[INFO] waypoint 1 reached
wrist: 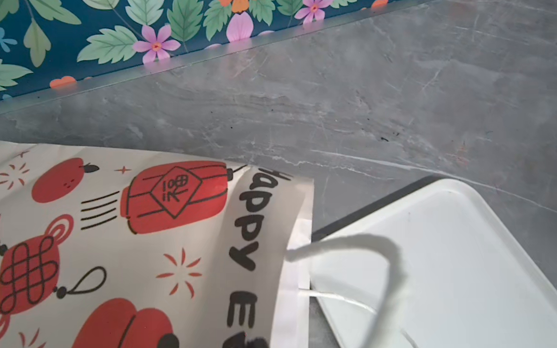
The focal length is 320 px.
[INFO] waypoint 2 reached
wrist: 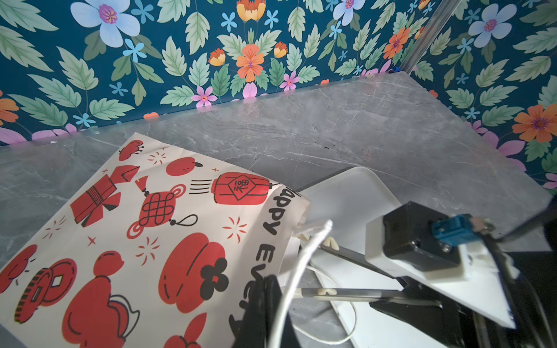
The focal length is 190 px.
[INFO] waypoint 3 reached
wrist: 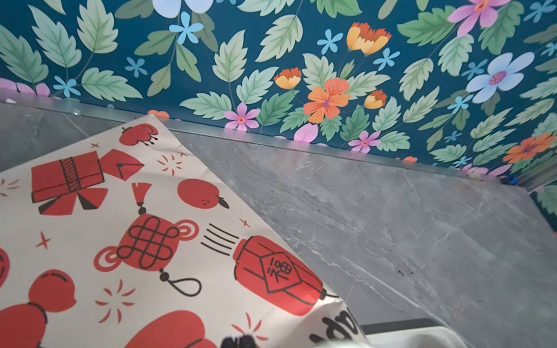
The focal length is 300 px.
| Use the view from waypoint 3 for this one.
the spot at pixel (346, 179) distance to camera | 20.3 inches |
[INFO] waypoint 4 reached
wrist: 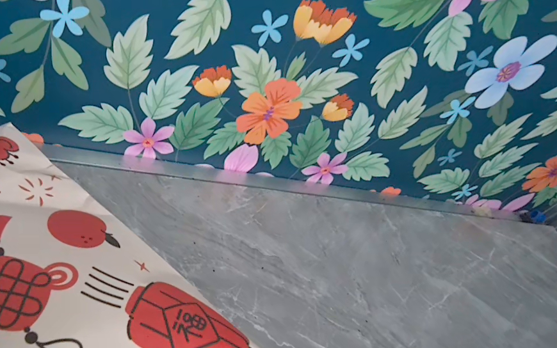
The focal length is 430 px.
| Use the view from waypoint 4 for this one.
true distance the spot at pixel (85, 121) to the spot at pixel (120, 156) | 2.2 inches |
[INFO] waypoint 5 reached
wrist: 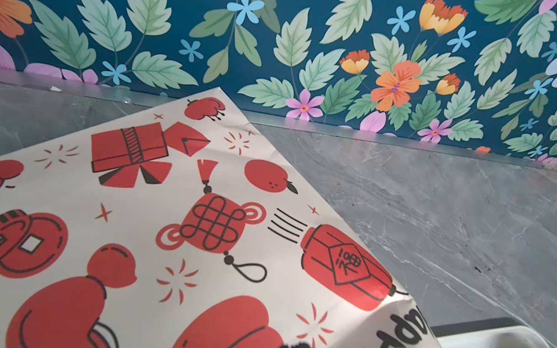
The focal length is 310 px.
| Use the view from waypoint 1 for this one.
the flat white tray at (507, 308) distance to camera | 13.0 inches |
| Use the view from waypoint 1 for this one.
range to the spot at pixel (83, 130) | 14.2 inches |
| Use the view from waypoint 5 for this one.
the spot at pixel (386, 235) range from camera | 15.2 inches |
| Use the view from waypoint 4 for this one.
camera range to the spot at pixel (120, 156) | 18.3 inches |
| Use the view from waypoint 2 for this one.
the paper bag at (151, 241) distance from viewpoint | 6.8 inches |
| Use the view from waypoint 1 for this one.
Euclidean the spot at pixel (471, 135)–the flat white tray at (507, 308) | 7.8 inches |
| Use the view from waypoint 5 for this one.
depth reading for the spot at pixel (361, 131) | 19.7 inches |
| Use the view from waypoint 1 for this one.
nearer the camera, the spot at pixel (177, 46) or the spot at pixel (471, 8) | The spot at pixel (177, 46) |
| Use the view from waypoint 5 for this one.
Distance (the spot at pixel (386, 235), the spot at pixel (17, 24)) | 19.1 inches |
